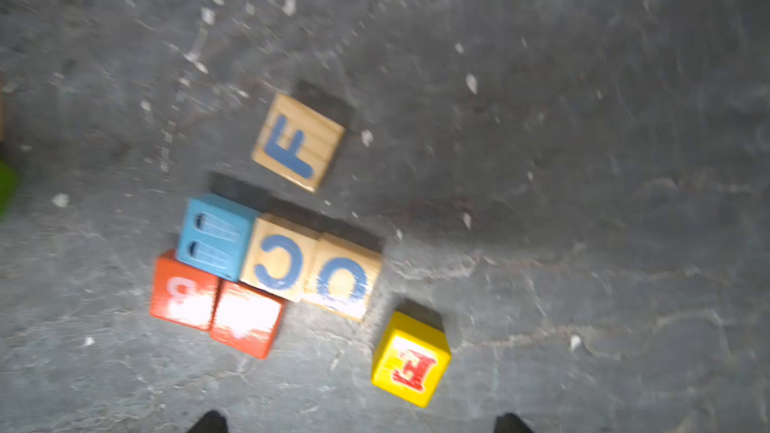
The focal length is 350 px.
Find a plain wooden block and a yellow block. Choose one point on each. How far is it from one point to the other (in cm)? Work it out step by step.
Plain wooden block: at (284, 243), depth ≈ 15.9 cm
Yellow block: at (413, 350), depth ≈ 16.0 cm
Gap in the image plane ≈ 7.4 cm
Depth gap = 16.0 − 15.9 = 0.1 cm
Total distance = √(gap in the image plane² + depth gap²) = √(7.4² + 0.1²) = 7.4 cm
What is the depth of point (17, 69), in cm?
16.4
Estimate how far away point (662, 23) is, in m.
0.145
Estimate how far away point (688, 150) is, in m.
0.154
